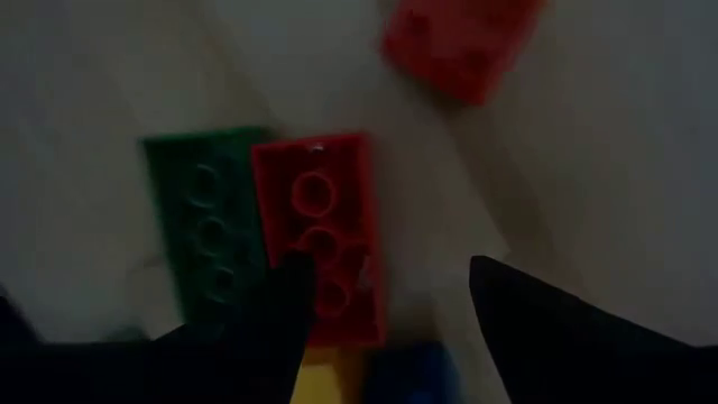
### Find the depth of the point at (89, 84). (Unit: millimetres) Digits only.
123

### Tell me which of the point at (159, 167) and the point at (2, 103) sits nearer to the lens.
point at (159, 167)

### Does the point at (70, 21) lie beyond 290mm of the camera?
nope

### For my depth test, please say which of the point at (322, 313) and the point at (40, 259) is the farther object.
point at (40, 259)

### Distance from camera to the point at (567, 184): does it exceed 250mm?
nope

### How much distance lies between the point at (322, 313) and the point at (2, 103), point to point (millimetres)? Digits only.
137

